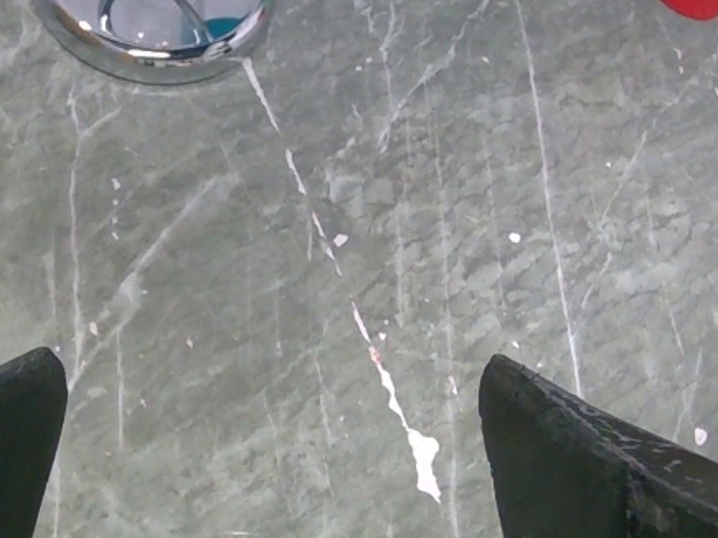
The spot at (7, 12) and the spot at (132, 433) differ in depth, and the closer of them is the spot at (132, 433).
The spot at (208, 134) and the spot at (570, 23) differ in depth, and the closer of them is the spot at (208, 134).
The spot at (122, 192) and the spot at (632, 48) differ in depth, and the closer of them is the spot at (122, 192).
